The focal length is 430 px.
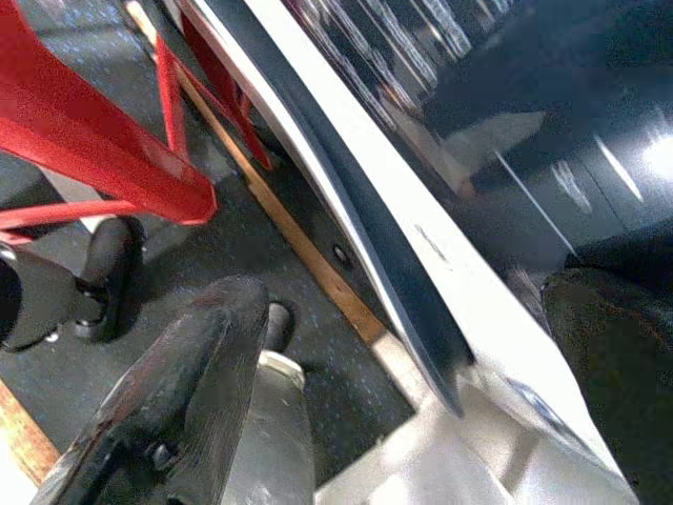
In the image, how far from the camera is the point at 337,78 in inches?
4.92

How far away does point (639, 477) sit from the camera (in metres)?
0.070

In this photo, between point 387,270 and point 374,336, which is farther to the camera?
point 374,336

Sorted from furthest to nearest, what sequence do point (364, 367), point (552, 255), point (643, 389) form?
point (364, 367) → point (552, 255) → point (643, 389)

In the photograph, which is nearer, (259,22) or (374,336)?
(259,22)

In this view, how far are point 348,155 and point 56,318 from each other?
0.431m

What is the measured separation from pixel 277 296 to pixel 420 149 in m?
0.582

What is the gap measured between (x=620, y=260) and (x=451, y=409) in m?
0.159

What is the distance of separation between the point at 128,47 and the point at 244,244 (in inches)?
14.66

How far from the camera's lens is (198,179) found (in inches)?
23.33

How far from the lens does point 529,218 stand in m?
0.097

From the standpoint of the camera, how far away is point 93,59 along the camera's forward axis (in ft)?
2.216

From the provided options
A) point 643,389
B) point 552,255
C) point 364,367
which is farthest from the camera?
point 364,367

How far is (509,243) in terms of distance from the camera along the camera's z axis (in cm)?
10.8

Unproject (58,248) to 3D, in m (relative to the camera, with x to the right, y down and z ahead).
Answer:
(-0.438, -0.001, 0.668)

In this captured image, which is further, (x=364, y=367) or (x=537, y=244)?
(x=364, y=367)

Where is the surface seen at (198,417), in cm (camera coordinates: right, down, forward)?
(-2.0, 2.4, 6.0)

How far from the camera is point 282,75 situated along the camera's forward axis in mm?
154

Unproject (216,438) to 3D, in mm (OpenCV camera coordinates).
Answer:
(-19, 29, 66)

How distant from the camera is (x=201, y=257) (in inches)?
26.36

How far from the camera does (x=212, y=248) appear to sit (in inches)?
26.39

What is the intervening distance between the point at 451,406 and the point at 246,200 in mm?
526

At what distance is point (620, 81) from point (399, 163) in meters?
0.068
